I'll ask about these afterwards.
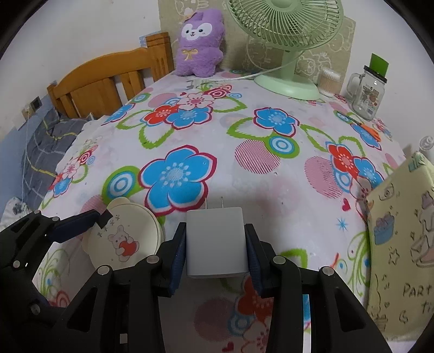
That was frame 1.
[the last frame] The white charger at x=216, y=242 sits 0.099m from the camera.
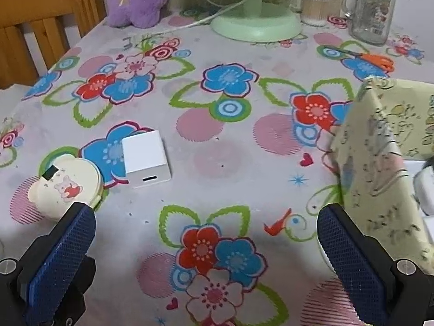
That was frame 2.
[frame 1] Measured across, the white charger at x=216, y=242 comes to 0.037m.
